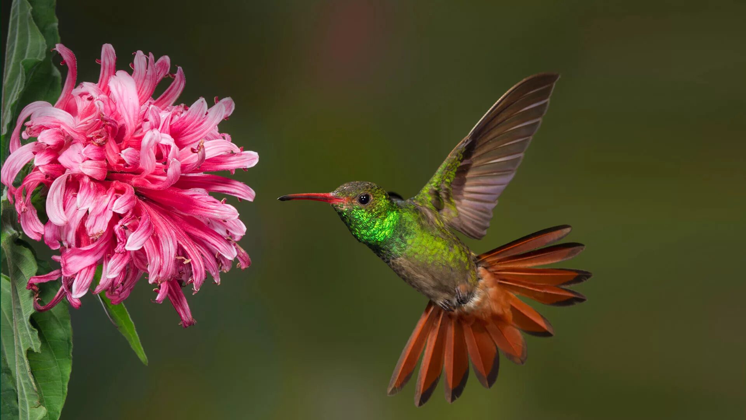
From the camera's point of view, is the point at (x=58, y=233) more than 50 centimeters away? True or false?
False.

What depth does the camera see the green hummingbird seen at (x=450, y=264) at, in centimeters? Leave out the unit.
31.3

From this vantage point, how far off is the point at (x=452, y=261), in centimeters? Leave out the unit.
31.4

Please estimate how far the point at (x=438, y=286) lies from the green hummingbird seen at (x=450, y=264). In centimeters, please. Leave out the unit.
0.9

